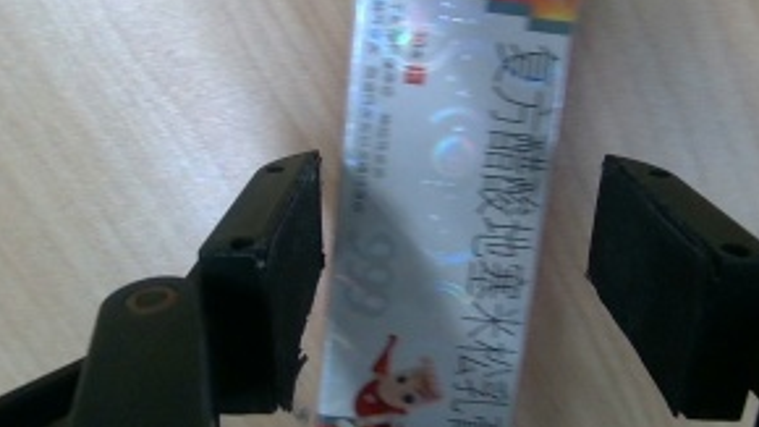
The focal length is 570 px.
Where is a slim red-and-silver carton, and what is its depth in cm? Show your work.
Position in the image: (454, 174)
Edges: (344, 160), (547, 183)
Span in pixels = sqrt((547 - 344)^2 + (183 - 160)^2) = 204 px
Physical span: about 3.8 cm
Depth = focal length * physical span / span in pixels = 570 * 3.8 / 204 = 10.6 cm
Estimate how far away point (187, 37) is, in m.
0.12
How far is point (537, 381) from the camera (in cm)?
14.1
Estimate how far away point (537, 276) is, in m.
0.14
